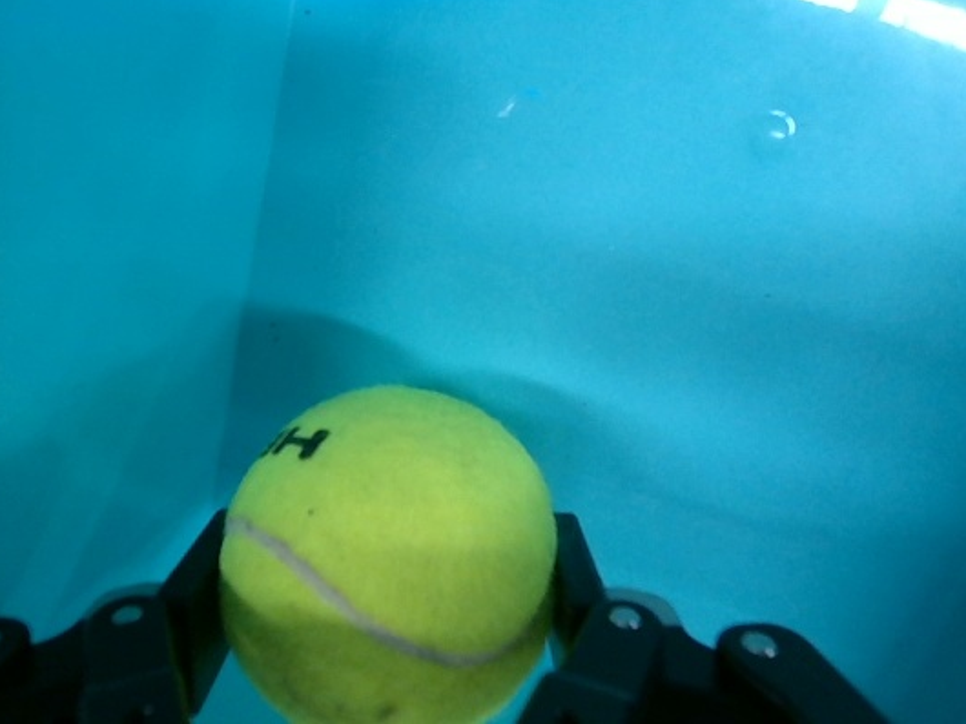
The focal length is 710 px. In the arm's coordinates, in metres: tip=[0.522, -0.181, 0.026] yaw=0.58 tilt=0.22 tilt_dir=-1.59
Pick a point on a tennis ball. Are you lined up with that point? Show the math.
Tennis ball: pixel (389, 551)
Going straight down, the gripper lands at: (420, 474)
Offset right in the picture: about 0.007 m (as if seen from straight overhead; perspective puts the point's pixel left of the landing spot)
Offset up in the picture: about 0.033 m (as if seen from straight overhead; perspective puts the point's pixel below the landing spot)
Picture right, in the arm's axes = (cos(yaw), sin(yaw)) = (cos(0.58), sin(0.58)) = (0.836, 0.548)
Picture up, in the arm's axes = (-sin(yaw), cos(yaw)) = (-0.548, 0.836)
Move = offset right * picture right + offset up * picture up = 0.007 * (0.836, 0.548) + 0.033 * (-0.548, 0.836) = (-0.012, 0.031) m
Goal = tip + move = (0.522, -0.181) + (-0.012, 0.031) = (0.510, -0.150) m
Distance to move = sqrt((-0.012)^2 + 0.031^2) = 0.033 m
Lined up (within 0.02 m)? 0.033 >= 0.02, so no
